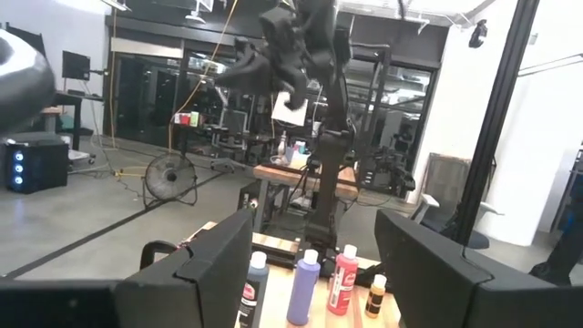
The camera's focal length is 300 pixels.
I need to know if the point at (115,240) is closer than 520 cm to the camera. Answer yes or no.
yes
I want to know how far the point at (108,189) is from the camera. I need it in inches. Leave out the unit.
131.2
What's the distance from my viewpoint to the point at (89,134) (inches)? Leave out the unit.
177.9
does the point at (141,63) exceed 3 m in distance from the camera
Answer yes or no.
yes
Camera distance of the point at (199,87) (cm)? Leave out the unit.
471.8
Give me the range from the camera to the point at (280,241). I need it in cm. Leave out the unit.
99.4
